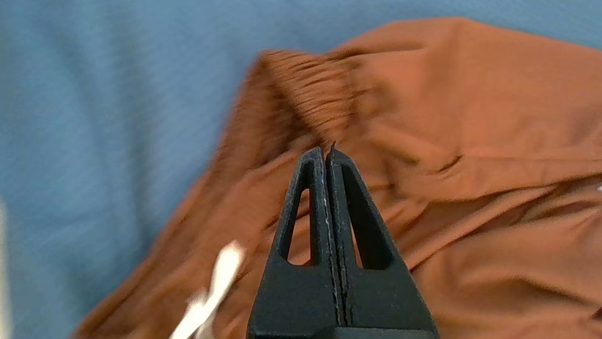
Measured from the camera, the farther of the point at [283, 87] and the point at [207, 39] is the point at [207, 39].
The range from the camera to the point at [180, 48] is 26.1 centimeters.
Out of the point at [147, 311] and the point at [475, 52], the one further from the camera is the point at [475, 52].
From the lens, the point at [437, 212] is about 24.5 centimeters away.
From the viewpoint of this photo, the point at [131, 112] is 23.9 centimeters away.
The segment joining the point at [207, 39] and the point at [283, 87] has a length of 9.0 centimeters.
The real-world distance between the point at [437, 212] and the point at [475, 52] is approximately 12.9 centimeters.
